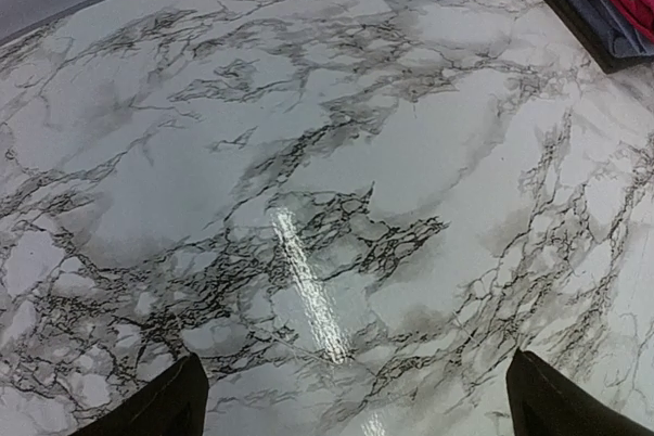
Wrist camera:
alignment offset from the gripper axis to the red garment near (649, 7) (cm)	31.5 to the right, 15.4 up
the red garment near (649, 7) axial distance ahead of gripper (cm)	26.5
